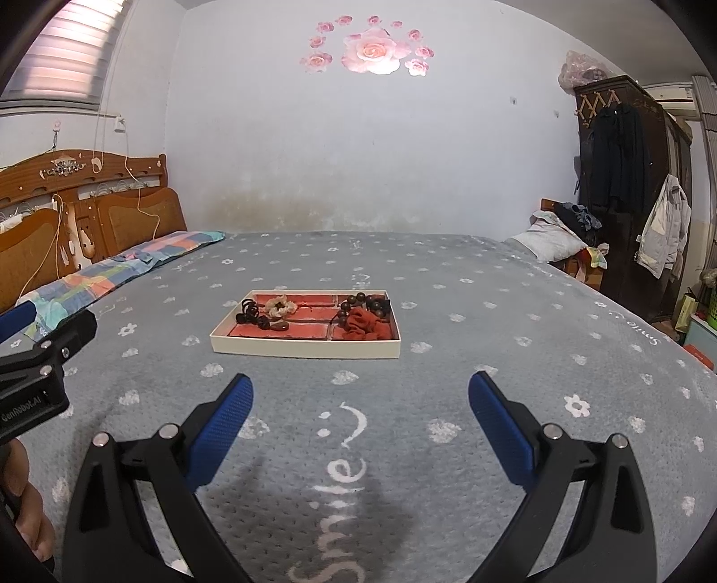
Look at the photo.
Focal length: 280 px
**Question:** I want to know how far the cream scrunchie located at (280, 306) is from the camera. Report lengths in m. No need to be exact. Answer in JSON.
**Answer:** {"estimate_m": 0.61}

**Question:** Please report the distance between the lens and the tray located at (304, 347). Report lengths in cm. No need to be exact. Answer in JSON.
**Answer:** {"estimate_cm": 43}

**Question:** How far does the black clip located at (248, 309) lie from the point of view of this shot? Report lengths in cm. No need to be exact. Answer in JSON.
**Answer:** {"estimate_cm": 54}

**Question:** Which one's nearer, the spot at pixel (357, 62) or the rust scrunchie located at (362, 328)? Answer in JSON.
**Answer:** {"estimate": "rust scrunchie located at (362, 328)"}

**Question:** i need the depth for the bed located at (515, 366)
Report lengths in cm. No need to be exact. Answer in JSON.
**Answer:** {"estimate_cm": 40}

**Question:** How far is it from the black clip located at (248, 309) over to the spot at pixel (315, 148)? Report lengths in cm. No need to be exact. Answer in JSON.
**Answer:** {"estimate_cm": 134}

